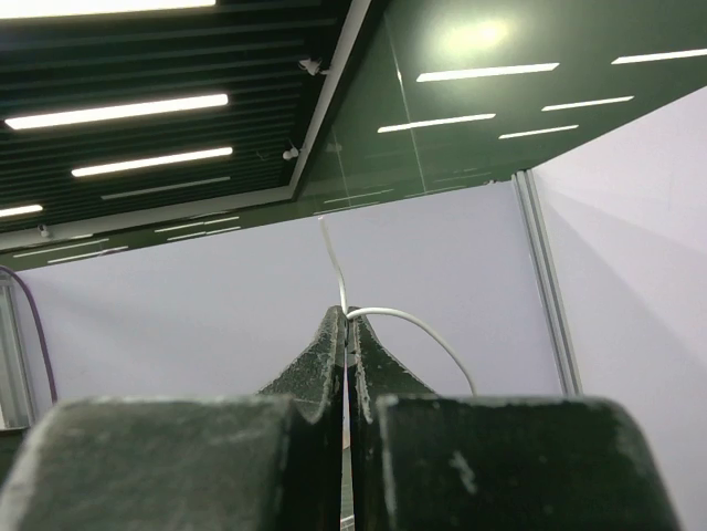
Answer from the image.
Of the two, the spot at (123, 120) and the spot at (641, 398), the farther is the spot at (123, 120).
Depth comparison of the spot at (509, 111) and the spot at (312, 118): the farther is the spot at (312, 118).
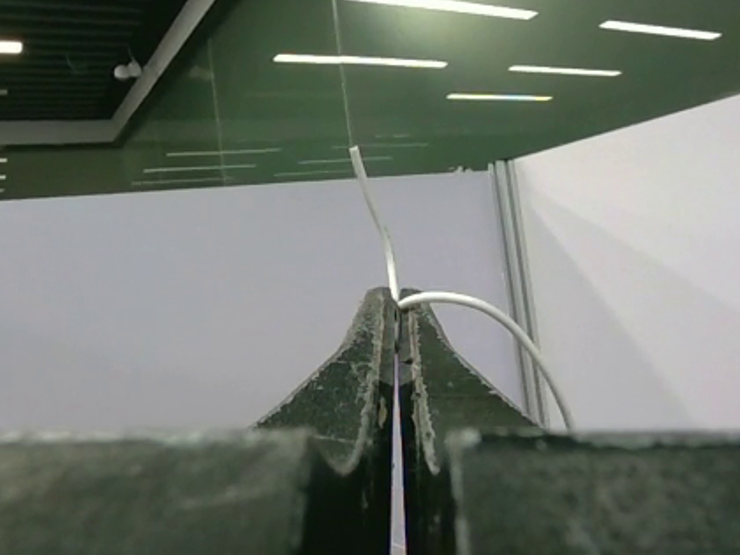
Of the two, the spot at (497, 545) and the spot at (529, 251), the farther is the spot at (529, 251).
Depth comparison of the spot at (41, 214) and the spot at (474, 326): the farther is the spot at (474, 326).
